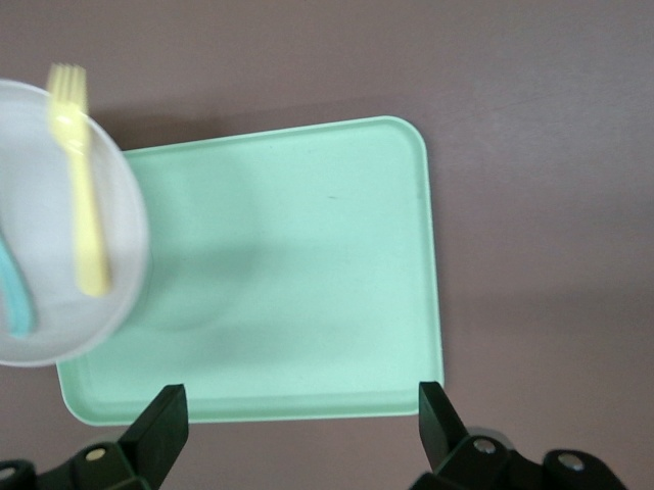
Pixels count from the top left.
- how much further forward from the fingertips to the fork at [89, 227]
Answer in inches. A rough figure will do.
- around 7 in
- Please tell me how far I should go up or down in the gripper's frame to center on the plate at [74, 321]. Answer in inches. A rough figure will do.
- 1 in down
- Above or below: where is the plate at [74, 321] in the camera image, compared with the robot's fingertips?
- above
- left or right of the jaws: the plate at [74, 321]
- left
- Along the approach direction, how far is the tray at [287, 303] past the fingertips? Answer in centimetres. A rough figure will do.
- around 20 cm
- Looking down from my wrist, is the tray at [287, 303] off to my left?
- yep
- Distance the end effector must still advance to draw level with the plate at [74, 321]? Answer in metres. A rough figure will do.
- around 0.18 m
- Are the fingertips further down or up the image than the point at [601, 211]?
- down
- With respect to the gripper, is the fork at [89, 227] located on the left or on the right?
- left
